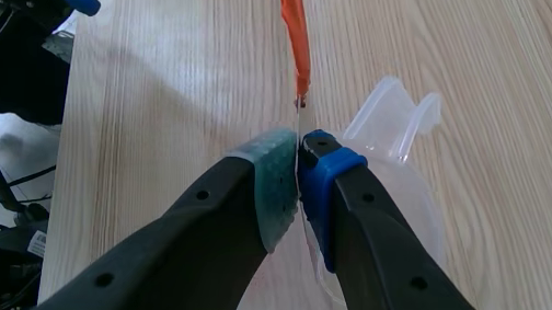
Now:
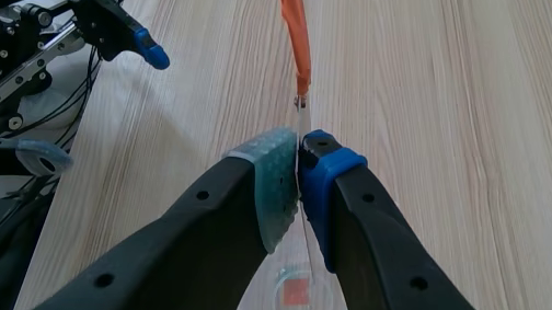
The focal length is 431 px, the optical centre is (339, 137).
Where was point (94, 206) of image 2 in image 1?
[93, 201]
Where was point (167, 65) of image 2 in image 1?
[97, 7]
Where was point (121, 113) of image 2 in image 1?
[102, 90]
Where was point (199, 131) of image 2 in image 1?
[190, 84]
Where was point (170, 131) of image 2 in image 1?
[157, 94]
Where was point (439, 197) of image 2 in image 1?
[515, 80]
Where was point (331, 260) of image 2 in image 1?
on the gripper
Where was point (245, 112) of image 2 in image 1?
[238, 45]
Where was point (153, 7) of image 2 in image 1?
out of view
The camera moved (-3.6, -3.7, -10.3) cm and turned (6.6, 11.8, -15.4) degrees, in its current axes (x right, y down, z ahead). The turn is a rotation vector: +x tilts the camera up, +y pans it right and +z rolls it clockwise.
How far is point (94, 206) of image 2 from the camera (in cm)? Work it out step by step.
Match in image 1: (93, 201)
Lens distortion: small
With the camera's turn undone = (93, 201) rotated by (-6.6, -11.8, 15.4) degrees = (-65, 173)
Parallax in x = -65 - 94 = -159 px
Pixels from centre = -65 - 339 = -404 px
Depth = (focal length * move right - pixels from centre * move ahead) / parallax = (431 * (-3.6) - (-404) * (-10.3)) / (-159) = (-1551.6 - 4161.2) / (-159) = -5712.8 / (-159) = 35.9 cm
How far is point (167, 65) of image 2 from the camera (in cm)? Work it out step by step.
Match in image 1: (97, 7)
Lens distortion: small
With the camera's turn undone = (97, 7) rotated by (-6.6, -11.8, 15.4) degrees = (21, -32)
Parallax in x = 21 - 167 = -146 px
Pixels from centre = 21 - 339 = -318 px
Depth = (focal length * move right - pixels from centre * move ahead) / parallax = (431 * (-3.6) - (-318) * (-10.3)) / (-146) = (-1551.6 - 3275.4) / (-146) = -4827 / (-146) = 33.1 cm
